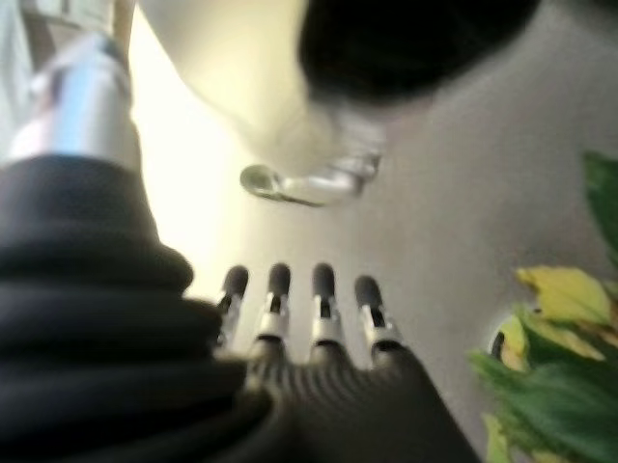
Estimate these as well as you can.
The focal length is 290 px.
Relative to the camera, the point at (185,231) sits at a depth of 0.617 m.
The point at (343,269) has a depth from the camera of 0.633 m.
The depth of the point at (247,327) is 0.655 m.
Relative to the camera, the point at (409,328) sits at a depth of 0.652 m.
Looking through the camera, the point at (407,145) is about 0.594 m away.
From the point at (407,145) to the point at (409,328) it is 0.405 m.
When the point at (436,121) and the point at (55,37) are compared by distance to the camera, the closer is the point at (55,37).
